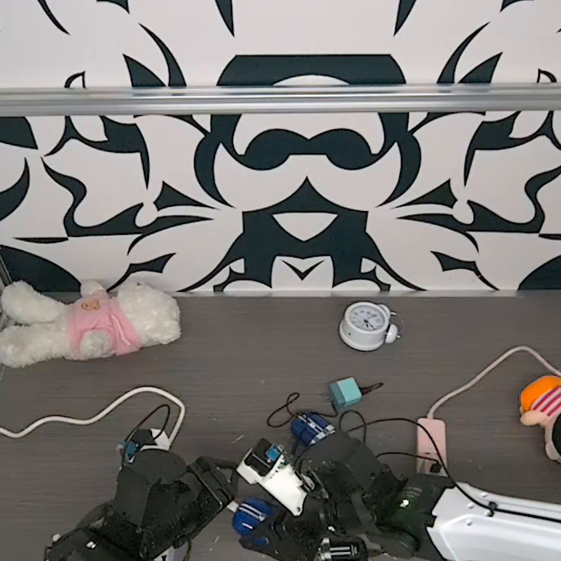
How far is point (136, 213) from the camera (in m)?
1.125
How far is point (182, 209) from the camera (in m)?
1.117
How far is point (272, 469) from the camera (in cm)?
71.5
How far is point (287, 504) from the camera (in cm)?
72.4
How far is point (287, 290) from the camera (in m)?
1.256
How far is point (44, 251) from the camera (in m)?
1.172
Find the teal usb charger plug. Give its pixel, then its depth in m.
(347, 391), 1.051 m
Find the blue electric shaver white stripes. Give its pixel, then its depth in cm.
(248, 515), 79.2 cm
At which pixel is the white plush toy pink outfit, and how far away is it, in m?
(38, 329), 1.033 m
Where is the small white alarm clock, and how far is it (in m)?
(364, 325), 1.126 m
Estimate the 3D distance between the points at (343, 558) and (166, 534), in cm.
30.1
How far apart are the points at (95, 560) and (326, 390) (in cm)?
54.4
